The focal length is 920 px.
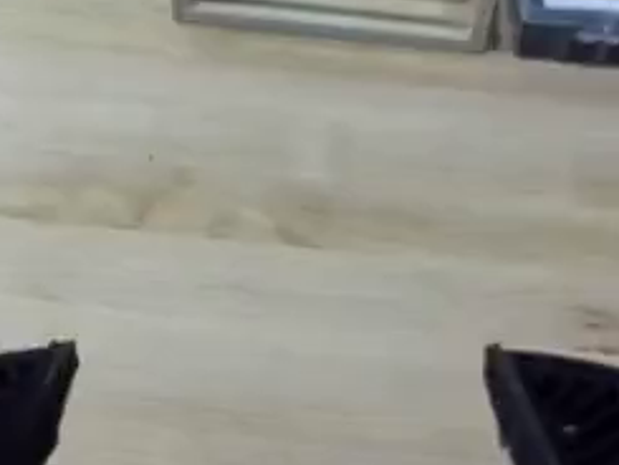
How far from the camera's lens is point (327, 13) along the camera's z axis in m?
0.55

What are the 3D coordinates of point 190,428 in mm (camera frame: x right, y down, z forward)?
(-48, 80, 372)

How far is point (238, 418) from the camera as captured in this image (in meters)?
0.38

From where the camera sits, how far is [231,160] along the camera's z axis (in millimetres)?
476

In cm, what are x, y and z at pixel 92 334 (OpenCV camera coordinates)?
(-9.5, 4.5, 39.8)

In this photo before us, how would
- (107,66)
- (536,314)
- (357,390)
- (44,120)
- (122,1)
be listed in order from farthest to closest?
(122,1), (107,66), (44,120), (536,314), (357,390)

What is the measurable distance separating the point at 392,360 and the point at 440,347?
0.02 m

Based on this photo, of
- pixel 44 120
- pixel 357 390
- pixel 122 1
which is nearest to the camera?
pixel 357 390

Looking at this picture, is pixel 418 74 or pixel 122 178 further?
pixel 418 74

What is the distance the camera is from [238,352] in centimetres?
39.8

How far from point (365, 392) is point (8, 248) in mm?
178

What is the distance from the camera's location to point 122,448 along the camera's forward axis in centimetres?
36.3

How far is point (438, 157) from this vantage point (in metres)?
0.49

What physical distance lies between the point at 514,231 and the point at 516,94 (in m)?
0.10

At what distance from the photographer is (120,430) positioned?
36.8cm

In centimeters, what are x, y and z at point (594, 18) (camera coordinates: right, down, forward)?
(15.7, -11.7, 52.4)

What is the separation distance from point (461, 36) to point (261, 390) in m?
0.26

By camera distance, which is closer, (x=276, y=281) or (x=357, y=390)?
(x=357, y=390)

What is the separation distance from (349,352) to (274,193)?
0.329ft

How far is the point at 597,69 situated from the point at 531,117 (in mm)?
63

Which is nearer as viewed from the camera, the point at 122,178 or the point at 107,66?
the point at 122,178

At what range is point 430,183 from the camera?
0.47m

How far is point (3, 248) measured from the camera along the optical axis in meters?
0.43
